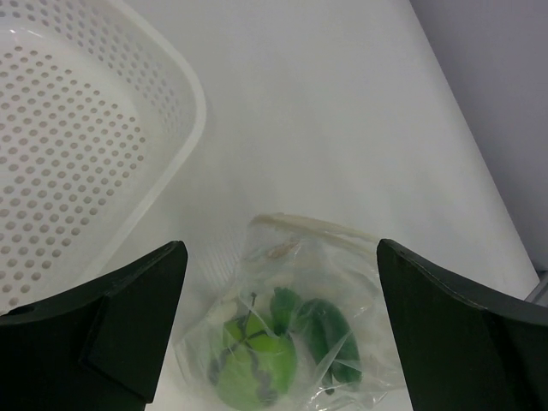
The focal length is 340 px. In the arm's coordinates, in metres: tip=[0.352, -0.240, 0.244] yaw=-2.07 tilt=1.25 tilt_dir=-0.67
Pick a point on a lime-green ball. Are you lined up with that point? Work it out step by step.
Lime-green ball: at (253, 367)
Spot straight below the gripper: (180, 289)
Gap right in the image ≈ 0.057 m
Gap up in the image ≈ -0.068 m
Image right, in the arm's axes = (cos(yaw), sin(yaw)) = (cos(-2.07), sin(-2.07)) = (-0.479, -0.878)
Image up, in the arm's axes = (-sin(yaw), cos(yaw)) = (0.878, -0.479)
Move = gap right × image right + gap up × image up = 0.057 × (-0.479, -0.878) + (-0.068) × (0.878, -0.479) = (-0.087, -0.017) m
Target = tip + move = (0.352, -0.240) + (-0.087, -0.017) = (0.265, -0.257) m
Distance to move = √((-0.087)² + (-0.017)²) = 0.089 m
Lined up (within 0.02 m)? 0.089 ≥ 0.02, so no
